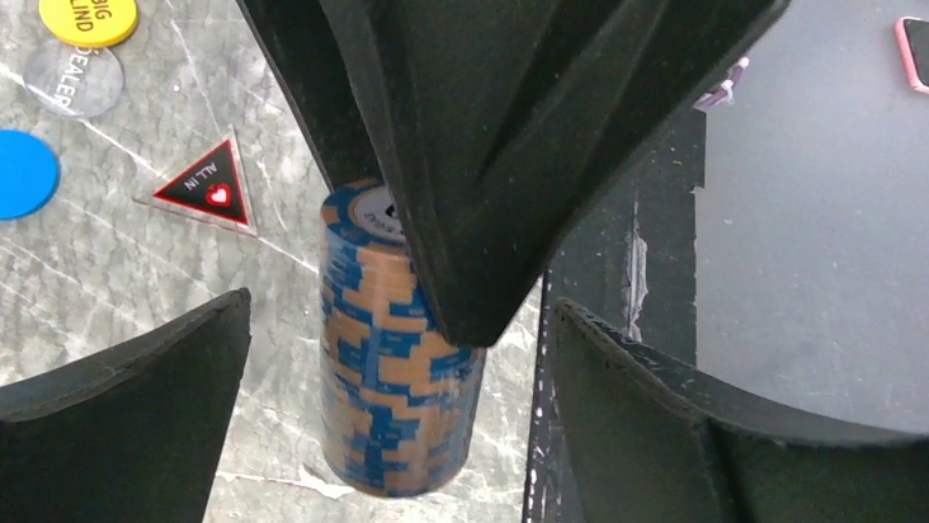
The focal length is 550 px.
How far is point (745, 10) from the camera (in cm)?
7.6
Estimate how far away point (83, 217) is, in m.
0.299
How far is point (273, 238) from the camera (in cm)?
32.4
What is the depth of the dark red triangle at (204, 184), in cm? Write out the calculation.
Real span ≈ 4.1 cm
Edges: (190, 165), (232, 221)
Apparent span = √((232 - 190)² + (221 - 165)²) = 70 px
Distance from the camera = focal length × real span / apparent span = 550 × 4.1 / 70 = 32.2 cm
